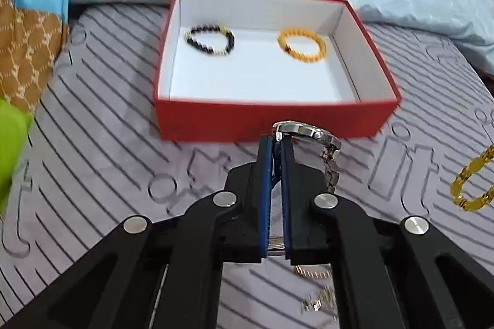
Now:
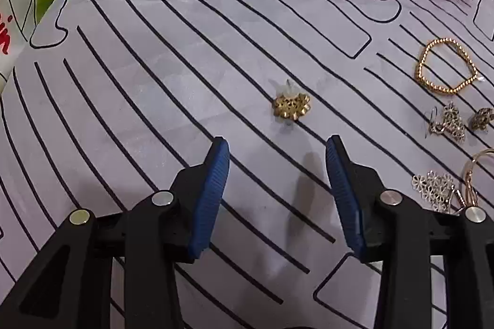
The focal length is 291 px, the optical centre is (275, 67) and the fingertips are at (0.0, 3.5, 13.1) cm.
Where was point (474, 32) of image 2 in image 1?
[367, 199]
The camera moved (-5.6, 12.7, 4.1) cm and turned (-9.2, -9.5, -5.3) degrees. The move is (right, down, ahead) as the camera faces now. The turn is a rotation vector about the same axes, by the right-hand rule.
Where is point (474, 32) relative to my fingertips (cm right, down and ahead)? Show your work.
Match in image 1: (367, 199)
Lens distortion: too large to triangulate
Estimated depth ≈ 21.3 cm
Right of the camera ≈ 17.6 cm
Down from the camera ≈ -3.0 cm
Offset = (right, down, depth) - fingertips = (17.6, -3.0, 21.3) - (0.0, 3.5, 13.1) = (17.6, -6.5, 8.2) cm
Would closing now pinch that exact spot? no
